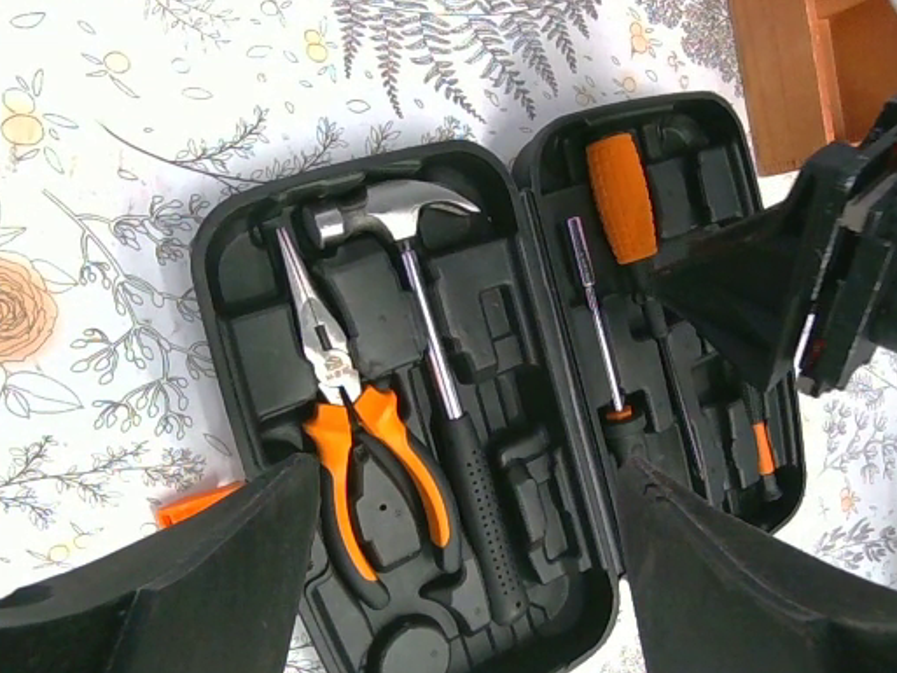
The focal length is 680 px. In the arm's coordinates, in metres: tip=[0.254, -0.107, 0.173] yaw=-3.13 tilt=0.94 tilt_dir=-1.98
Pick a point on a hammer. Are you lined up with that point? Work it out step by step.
Hammer: at (390, 212)
Going straight down, the gripper lands at: (301, 412)
Gap right in the image ≈ 0.036 m
Gap up in the image ≈ 0.081 m
Image right, in the arm's axes = (cos(yaw), sin(yaw)) = (cos(-3.13), sin(-3.13)) = (-1.000, -0.012)
Image up, in the arm's axes = (-sin(yaw), cos(yaw)) = (0.012, -1.000)
Move = gap right × image right + gap up × image up = 0.036 × (-1.000, -0.012) + 0.081 × (0.012, -1.000) = (-0.035, -0.081) m
Goal = tip + move = (0.254, -0.107) + (-0.035, -0.081) = (0.219, -0.188) m
Length of the move = √((-0.035)² + (-0.081)²) = 0.088 m
Lined up (within 0.02 m)? 0.088 ≥ 0.02, so no
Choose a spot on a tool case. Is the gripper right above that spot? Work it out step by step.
Tool case: at (425, 668)
Going straight down, the gripper lands at: (301, 412)
Gap right in the image ≈ 0.055 m
Gap up in the image ≈ -0.119 m
Image right, in the arm's axes = (cos(yaw), sin(yaw)) = (cos(-3.13), sin(-3.13)) = (-1.000, -0.012)
Image up, in the arm's axes = (-sin(yaw), cos(yaw)) = (0.012, -1.000)
Move = gap right × image right + gap up × image up = 0.055 × (-1.000, -0.012) + (-0.119) × (0.012, -1.000) = (-0.056, 0.118) m
Goal = tip + move = (0.254, -0.107) + (-0.056, 0.118) = (0.198, 0.011) m
Length of the move = √((-0.056)² + 0.118²) = 0.131 m
Lined up (within 0.02 m)? 0.131 ≥ 0.02, so no
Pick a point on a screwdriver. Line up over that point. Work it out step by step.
Screwdriver: at (623, 427)
Going straight down, the gripper lands at: (301, 412)
Gap right in the image ≈ 0.157 m
Gap up in the image ≈ -0.014 m
Image right, in the arm's axes = (cos(yaw), sin(yaw)) = (cos(-3.13), sin(-3.13)) = (-1.000, -0.012)
Image up, in the arm's axes = (-sin(yaw), cos(yaw)) = (0.012, -1.000)
Move = gap right × image right + gap up × image up = 0.157 × (-1.000, -0.012) + (-0.014) × (0.012, -1.000) = (-0.157, 0.012) m
Goal = tip + move = (0.254, -0.107) + (-0.157, 0.012) = (0.097, -0.095) m
Length of the move = √((-0.157)² + 0.012²) = 0.157 m
Lined up before the move (within 0.02 m)? 0.157 ≥ 0.02, so no
